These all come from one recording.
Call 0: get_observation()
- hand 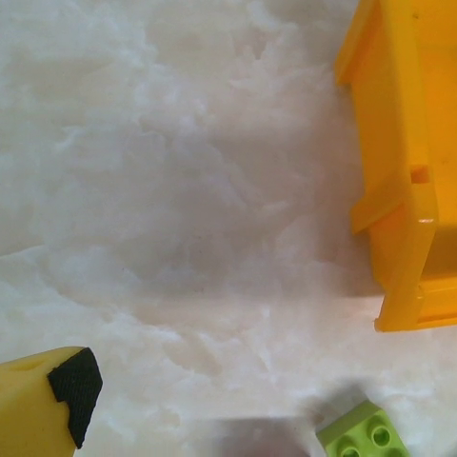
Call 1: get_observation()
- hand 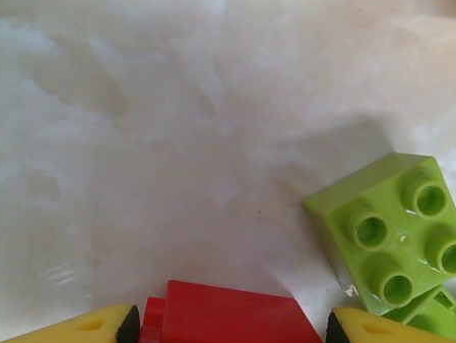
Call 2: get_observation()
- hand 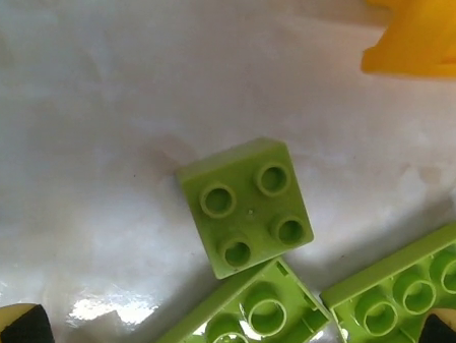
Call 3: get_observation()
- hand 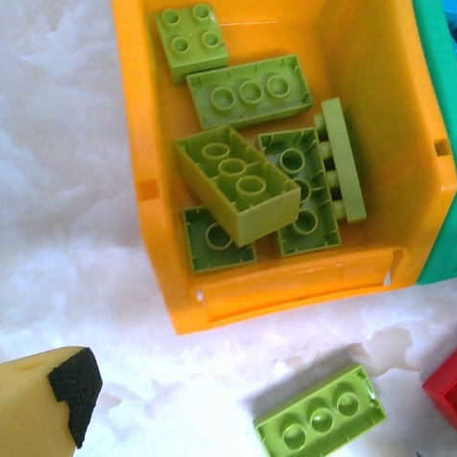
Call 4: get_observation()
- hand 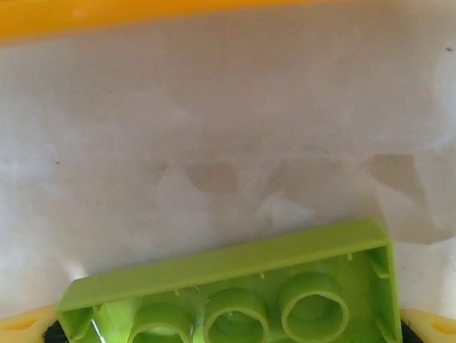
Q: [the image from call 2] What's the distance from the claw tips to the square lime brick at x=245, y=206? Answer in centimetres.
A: 3.3
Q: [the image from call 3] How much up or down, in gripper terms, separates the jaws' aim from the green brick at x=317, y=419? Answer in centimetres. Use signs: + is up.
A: -10.2
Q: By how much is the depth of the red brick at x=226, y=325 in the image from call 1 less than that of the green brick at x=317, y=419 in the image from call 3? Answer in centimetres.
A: 10.4
